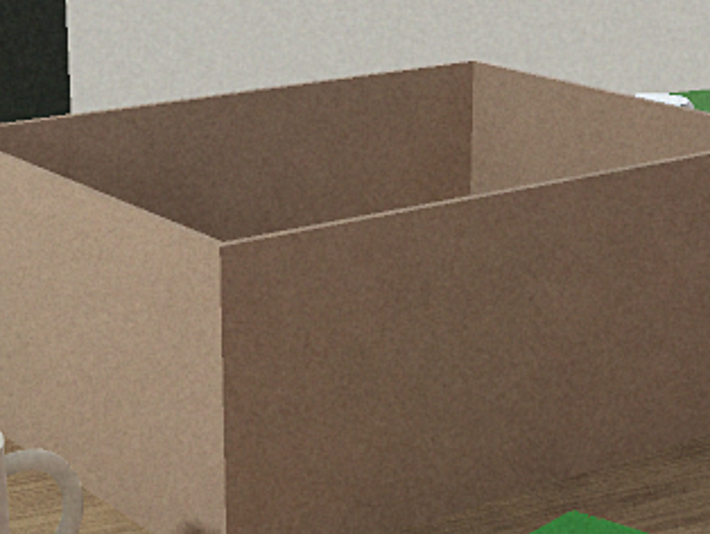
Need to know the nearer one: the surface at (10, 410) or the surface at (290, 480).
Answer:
The surface at (290, 480) sits closer.
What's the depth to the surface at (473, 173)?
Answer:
About 134.7 centimeters from the camera.
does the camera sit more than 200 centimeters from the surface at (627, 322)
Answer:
no
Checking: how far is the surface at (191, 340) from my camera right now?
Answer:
Looks like 91.2 centimeters.
